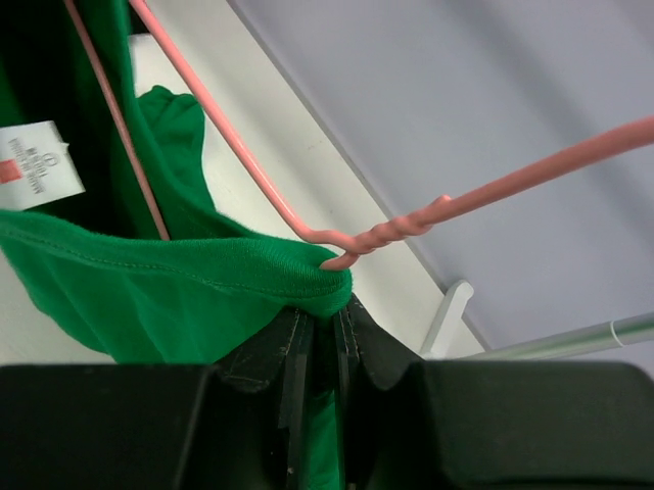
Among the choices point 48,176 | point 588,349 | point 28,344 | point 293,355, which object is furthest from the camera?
point 588,349

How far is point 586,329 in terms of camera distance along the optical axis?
37.4cm

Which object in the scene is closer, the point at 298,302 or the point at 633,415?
the point at 633,415

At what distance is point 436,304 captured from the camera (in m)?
0.624

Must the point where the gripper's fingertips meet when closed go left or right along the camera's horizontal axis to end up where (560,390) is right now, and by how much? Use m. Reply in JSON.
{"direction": "right", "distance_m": 0.019}

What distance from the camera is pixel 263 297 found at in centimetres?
11.9

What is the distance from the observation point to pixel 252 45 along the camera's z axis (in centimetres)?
59.4

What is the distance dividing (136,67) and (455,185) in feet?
1.436

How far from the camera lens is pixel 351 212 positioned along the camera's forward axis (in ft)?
1.918

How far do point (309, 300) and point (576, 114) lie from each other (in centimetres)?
47.6

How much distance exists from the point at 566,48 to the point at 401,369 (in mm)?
489

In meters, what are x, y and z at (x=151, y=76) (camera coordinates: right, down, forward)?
(-0.202, -0.197, 0.469)

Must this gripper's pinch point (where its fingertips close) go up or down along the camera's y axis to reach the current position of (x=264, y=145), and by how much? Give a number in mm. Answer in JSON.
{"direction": "up", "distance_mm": 151}

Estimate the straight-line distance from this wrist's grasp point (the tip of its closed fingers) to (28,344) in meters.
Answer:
0.290

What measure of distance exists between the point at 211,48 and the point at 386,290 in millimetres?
411

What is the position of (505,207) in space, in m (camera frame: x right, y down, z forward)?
(0.250, -0.049, 0.551)

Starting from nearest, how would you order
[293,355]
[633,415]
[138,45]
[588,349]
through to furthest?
1. [633,415]
2. [293,355]
3. [588,349]
4. [138,45]

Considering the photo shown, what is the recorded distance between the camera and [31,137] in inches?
5.88

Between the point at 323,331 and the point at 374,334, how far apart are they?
0.074 ft

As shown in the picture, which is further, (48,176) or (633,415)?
(48,176)

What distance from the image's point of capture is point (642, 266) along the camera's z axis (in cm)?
49.2

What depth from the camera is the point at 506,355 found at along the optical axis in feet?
1.426

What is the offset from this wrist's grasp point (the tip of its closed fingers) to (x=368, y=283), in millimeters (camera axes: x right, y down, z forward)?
(61, 34, 405)

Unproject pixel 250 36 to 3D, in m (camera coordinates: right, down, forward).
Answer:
(-0.109, -0.310, 0.598)

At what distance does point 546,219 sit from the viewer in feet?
1.738

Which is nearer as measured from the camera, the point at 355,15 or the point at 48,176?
the point at 48,176

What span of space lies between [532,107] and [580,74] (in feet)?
0.185
